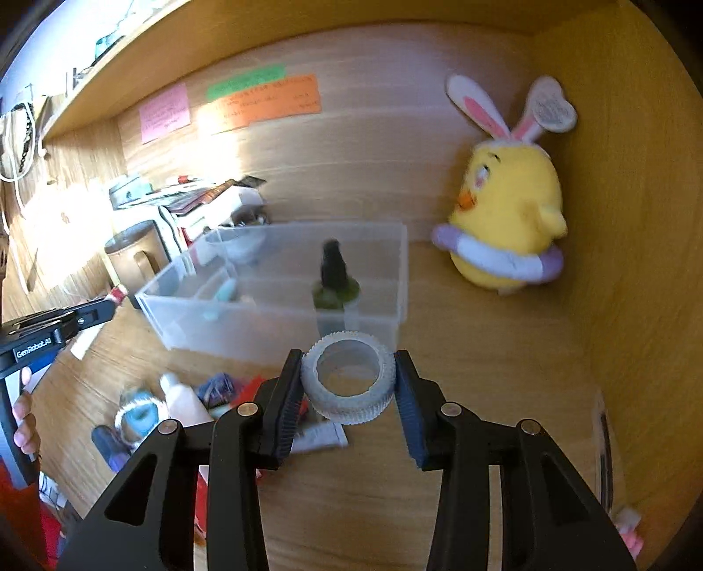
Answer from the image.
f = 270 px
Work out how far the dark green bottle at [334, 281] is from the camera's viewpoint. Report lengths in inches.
8.7 in.
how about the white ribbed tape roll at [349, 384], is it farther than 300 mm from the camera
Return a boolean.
False
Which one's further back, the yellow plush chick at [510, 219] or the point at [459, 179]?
The point at [459, 179].
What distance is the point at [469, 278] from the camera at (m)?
0.292 m.
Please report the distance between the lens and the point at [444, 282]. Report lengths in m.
0.321 m.
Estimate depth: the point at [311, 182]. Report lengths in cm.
39.5 cm.
